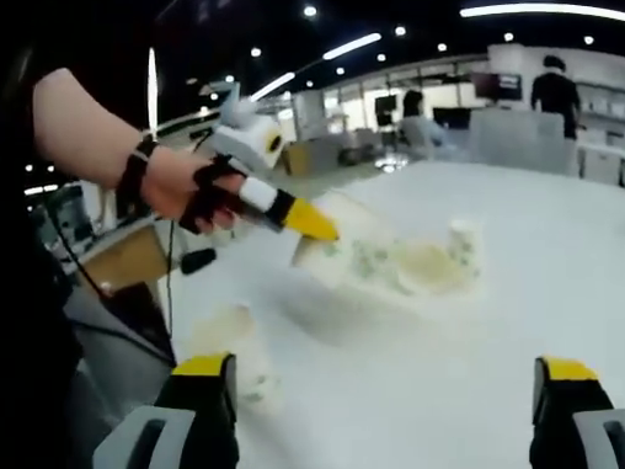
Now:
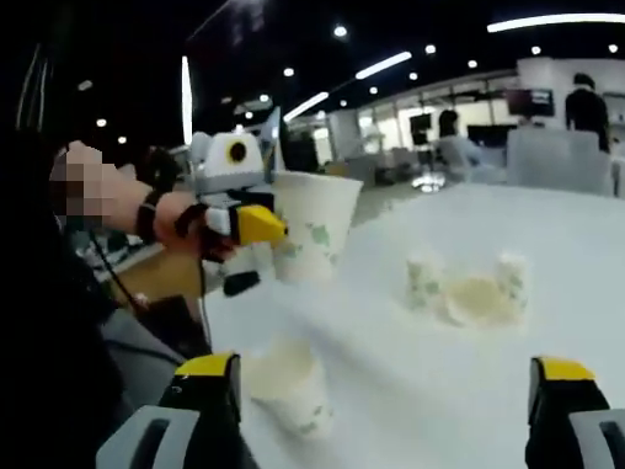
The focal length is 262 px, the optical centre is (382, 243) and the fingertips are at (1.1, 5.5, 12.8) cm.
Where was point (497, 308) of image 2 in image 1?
[448, 275]
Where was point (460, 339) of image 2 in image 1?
[411, 307]
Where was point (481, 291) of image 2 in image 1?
[433, 258]
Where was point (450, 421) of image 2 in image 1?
[401, 392]
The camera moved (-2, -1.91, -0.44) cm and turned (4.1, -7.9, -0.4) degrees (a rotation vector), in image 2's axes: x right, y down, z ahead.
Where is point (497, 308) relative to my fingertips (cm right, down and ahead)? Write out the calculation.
Same point in image 1: (448, 275)
Lens distortion: too large to triangulate
Depth by eye ~ 31.2 cm
Right of the camera ~ 15.1 cm
Down from the camera ~ 8.5 cm
Offset = (right, down, depth) - fingertips = (15.1, 8.5, 31.2) - (1.1, 5.5, 12.8) = (14.0, 3.0, 18.4) cm
Between the fingers? no
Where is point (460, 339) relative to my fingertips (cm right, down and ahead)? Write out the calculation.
Same point in image 1: (411, 307)
Lens distortion: too large to triangulate
Depth by eye ~ 30.7 cm
Right of the camera ~ 10.0 cm
Down from the camera ~ 12.1 cm
Offset = (right, down, depth) - fingertips = (10.0, 12.1, 30.7) - (1.1, 5.5, 12.8) = (8.9, 6.6, 17.9) cm
Between the fingers? no
